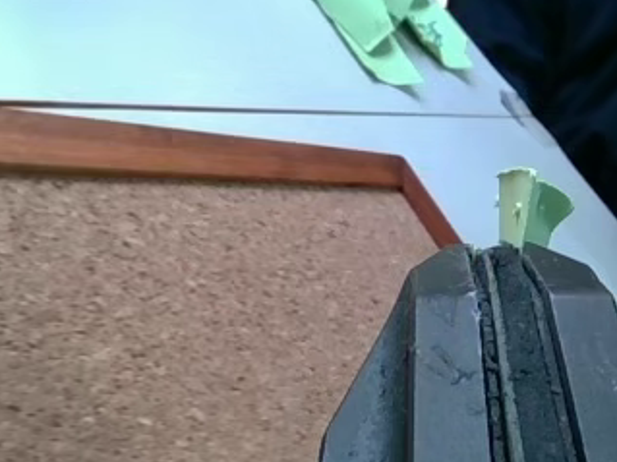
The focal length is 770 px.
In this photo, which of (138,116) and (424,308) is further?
(138,116)

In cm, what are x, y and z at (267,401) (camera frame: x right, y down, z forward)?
(-0.9, 4.2, 19.0)

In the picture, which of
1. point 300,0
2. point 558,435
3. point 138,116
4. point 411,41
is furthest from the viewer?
point 411,41

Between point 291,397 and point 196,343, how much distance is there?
28 millimetres

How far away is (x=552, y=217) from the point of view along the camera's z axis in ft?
0.384

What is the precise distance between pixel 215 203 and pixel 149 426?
8.1 centimetres

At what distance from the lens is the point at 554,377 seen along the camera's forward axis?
6.5 cm

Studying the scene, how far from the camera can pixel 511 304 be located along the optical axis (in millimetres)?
73

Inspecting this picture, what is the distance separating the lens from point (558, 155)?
23.18 inches

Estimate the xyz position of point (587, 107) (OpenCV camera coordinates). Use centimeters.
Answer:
(29.2, -13.0, 76.7)

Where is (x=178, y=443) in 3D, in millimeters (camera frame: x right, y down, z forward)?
(-26, 45, 165)

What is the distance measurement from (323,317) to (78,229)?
0.075 meters

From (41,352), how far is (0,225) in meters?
0.032

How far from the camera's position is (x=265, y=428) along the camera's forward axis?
0.184 m

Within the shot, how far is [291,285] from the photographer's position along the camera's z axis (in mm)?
227

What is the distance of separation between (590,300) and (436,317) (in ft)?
0.052

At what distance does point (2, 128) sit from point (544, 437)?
161mm

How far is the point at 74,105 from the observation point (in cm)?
21.8

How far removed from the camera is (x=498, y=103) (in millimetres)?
579

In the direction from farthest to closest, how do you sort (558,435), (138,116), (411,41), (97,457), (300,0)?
(411,41) > (300,0) > (138,116) > (97,457) > (558,435)

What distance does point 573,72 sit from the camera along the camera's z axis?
2.573ft

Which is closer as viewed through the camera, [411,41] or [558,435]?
[558,435]

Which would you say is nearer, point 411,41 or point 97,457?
point 97,457
